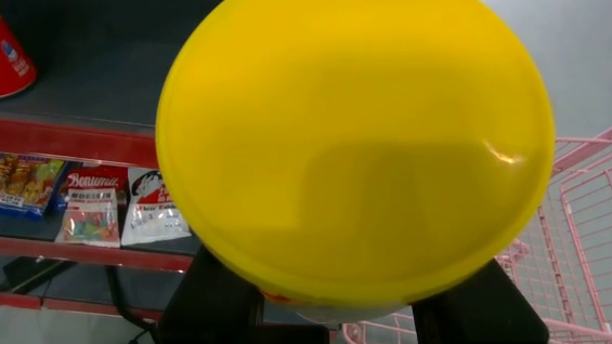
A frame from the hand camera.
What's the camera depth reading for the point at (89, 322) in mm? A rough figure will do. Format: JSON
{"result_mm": 1047}
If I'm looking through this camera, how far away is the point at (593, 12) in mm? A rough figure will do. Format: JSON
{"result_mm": 2192}
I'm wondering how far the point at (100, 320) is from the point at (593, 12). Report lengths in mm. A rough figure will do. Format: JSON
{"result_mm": 2992}
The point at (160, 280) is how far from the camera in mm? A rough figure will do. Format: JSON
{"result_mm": 1069}
